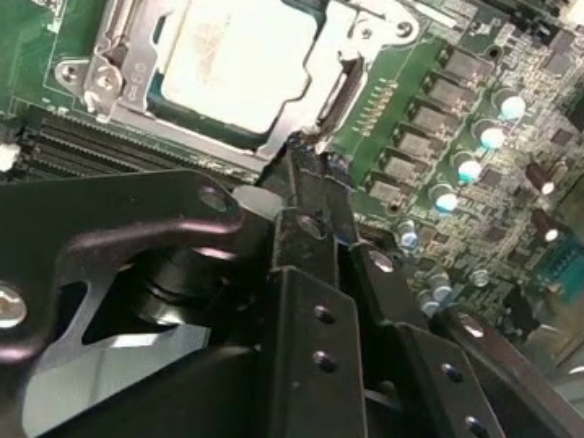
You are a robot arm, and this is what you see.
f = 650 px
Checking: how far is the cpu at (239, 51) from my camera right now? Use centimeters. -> That's 19.9 centimeters.
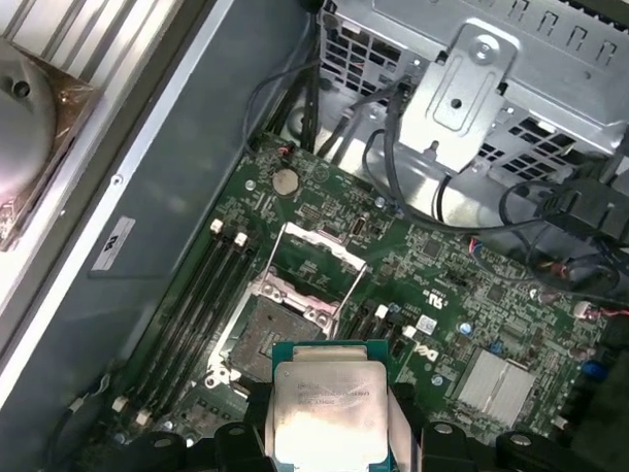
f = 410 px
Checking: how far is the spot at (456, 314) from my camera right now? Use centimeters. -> That's 30.9 centimeters.
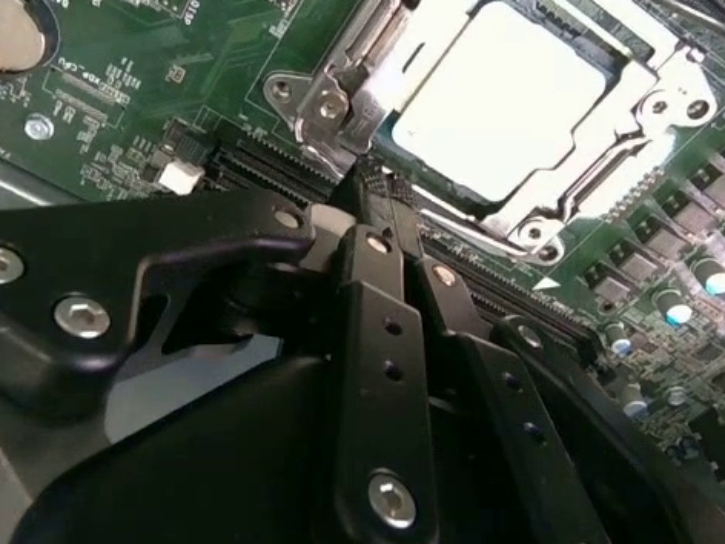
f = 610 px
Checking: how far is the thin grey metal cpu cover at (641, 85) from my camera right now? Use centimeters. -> That's 15.1 centimeters.
